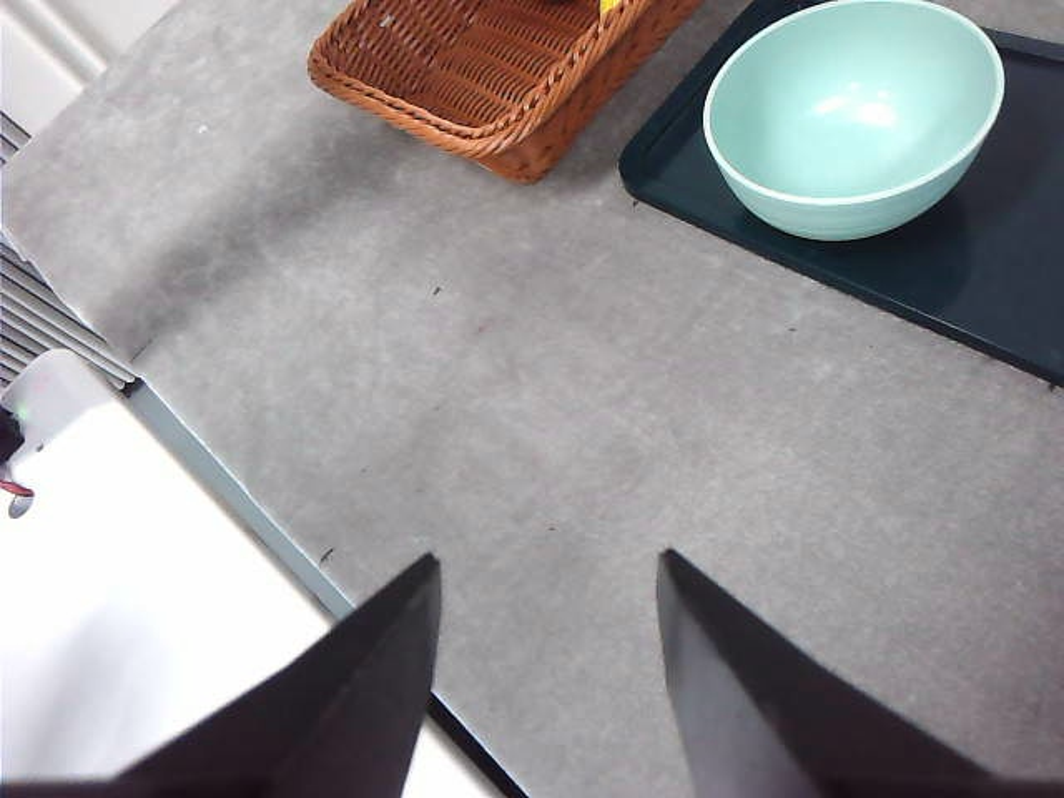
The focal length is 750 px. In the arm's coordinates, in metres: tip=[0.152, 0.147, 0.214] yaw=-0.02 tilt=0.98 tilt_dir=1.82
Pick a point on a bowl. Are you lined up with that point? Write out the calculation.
Bowl: at (857, 113)
Going straight down, the gripper lands at: (734, 738)
Error right in the picture ≈ 0.099 m
Error up in the picture ≈ 0.279 m
Picture right, in the arm's axes = (cos(yaw), sin(yaw)) = (cos(-0.02), sin(-0.02)) = (1.000, -0.020)
Picture up, in the arm's axes = (-sin(yaw), cos(yaw)) = (0.020, 1.000)
Move = error right × picture right + error up × picture up = 0.099 × (1.000, -0.020) + 0.279 × (0.020, 1.000) = (0.105, 0.277) m
Target = tip + move = (0.152, 0.147) + (0.105, 0.277) = (0.257, 0.424) m
Distance to move = √(0.105² + 0.277²) = 0.296 m
Lined up (within 0.02 m)? 0.296 ≥ 0.02, so no
